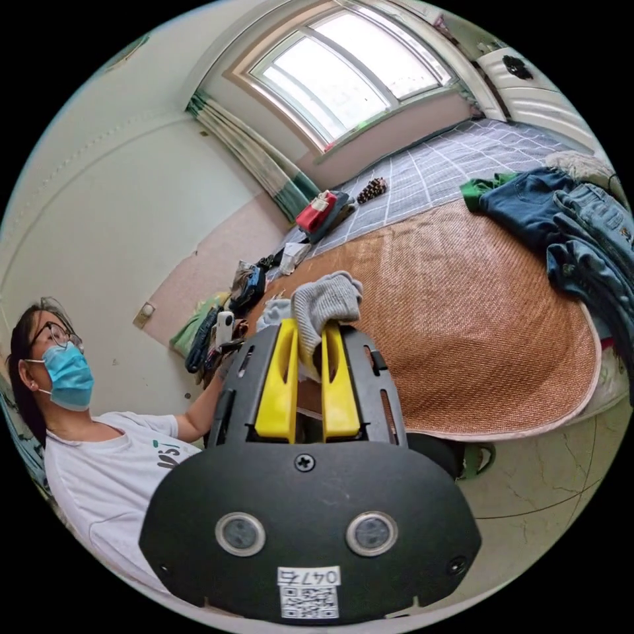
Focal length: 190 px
lens-to-point (353,212) distance	37.0 inches
point (184,205) camera distance	48.7 inches
point (282,283) distance from viewpoint	37.6 inches
